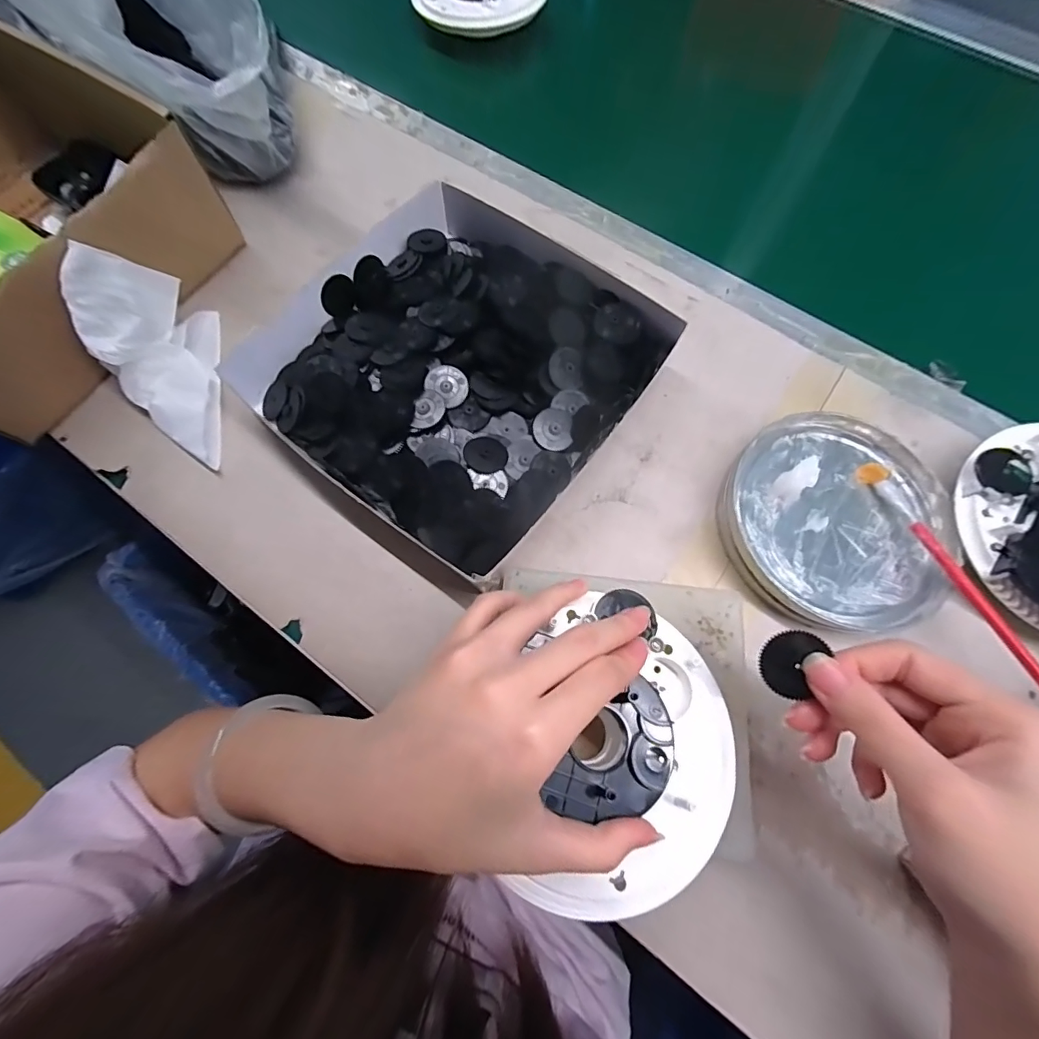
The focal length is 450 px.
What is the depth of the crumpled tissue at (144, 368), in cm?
27.1
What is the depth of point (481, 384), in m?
0.274
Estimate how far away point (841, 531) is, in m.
0.256
